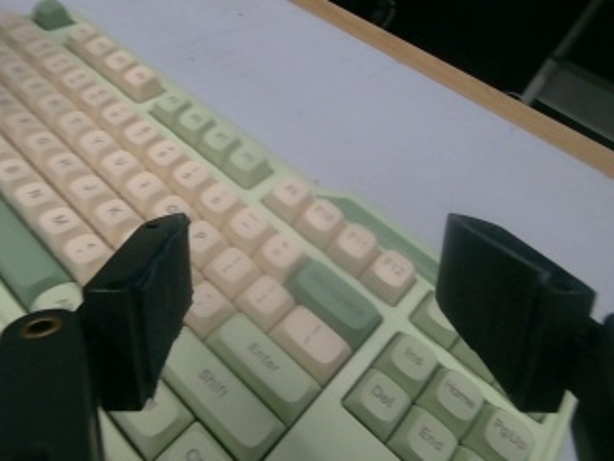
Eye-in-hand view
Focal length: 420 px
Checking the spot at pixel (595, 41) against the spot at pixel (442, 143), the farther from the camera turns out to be the spot at pixel (595, 41).
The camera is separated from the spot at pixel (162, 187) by 183 mm.
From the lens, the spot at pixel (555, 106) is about 1461 mm away.
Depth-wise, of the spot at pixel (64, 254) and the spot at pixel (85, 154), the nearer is the spot at pixel (64, 254).
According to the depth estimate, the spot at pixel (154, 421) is 124 mm from the camera.
